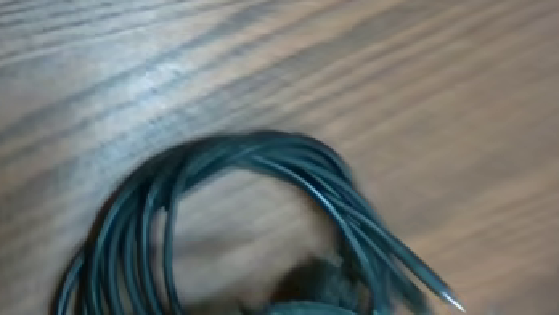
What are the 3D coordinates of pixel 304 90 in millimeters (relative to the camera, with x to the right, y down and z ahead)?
(10, -29, 229)

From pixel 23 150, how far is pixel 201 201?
0.230ft

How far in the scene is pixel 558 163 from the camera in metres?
0.292

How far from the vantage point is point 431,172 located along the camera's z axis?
10.16 inches

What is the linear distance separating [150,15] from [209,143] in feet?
0.181

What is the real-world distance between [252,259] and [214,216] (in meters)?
0.026

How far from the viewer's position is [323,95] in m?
0.234

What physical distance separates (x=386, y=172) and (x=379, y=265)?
43 millimetres

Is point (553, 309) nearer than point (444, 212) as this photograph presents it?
No

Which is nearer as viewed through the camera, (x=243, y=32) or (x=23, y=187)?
(x=23, y=187)

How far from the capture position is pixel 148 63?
0.202m

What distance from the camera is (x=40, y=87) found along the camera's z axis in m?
0.187

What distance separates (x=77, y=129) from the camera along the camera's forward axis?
0.631 ft

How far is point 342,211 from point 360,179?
0.073 ft

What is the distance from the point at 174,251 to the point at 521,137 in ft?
0.625

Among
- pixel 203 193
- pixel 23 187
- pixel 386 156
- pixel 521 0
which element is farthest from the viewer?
pixel 521 0

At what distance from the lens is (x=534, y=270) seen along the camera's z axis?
28.7 centimetres

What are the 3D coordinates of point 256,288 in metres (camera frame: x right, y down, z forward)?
(-0.010, 0.056, 0.222)

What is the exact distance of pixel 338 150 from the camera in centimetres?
23.6

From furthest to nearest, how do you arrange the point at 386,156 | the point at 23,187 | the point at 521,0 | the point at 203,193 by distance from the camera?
the point at 521,0
the point at 386,156
the point at 203,193
the point at 23,187

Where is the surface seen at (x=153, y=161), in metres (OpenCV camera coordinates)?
(-0.050, 0.002, 0.204)

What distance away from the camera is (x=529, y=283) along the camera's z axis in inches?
11.25

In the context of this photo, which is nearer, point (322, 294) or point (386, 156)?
point (322, 294)
